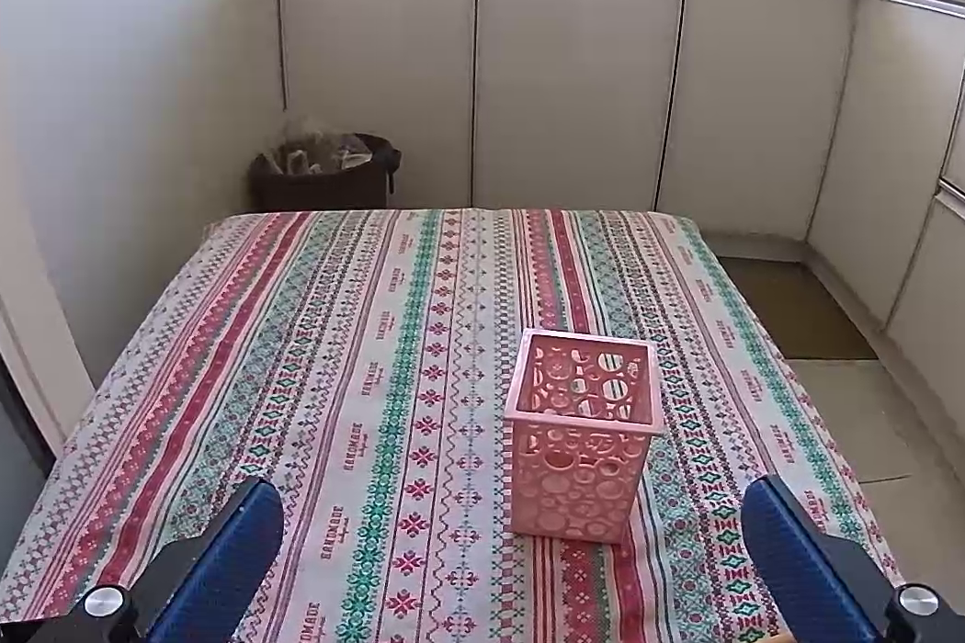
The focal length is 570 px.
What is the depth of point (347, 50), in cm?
97.7
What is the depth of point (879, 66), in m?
0.87
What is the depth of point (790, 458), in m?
0.37
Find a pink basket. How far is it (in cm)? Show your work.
Position in the image: (584, 395)
Edges: (571, 538), (593, 336)
Size in the image = √((593 − 571)² + (538 − 336)²) = 203 px
True size ≈ 11.7 cm
Depth = focal length × true size / size in the image = 570 × 11.7 / 203 = 32.9 cm
